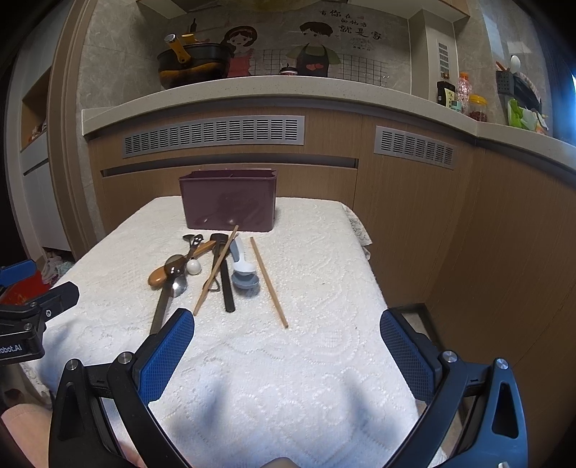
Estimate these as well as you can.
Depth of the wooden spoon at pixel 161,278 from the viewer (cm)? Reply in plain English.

The wooden spoon at pixel 161,278 appears at a camera distance of 26.1 centimetres.

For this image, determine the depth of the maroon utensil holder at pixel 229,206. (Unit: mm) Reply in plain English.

From the viewpoint of this photo, the maroon utensil holder at pixel 229,206 is 389 millimetres away.

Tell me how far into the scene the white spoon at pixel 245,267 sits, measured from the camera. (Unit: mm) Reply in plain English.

The white spoon at pixel 245,267 appears at a camera distance of 291 millimetres.

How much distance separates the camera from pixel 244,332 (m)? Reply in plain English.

From the lens, pixel 244,332 is about 0.215 metres away.

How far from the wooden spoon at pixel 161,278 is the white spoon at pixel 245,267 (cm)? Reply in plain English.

The white spoon at pixel 245,267 and the wooden spoon at pixel 161,278 are 11.8 centimetres apart.

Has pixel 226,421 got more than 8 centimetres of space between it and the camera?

Yes.

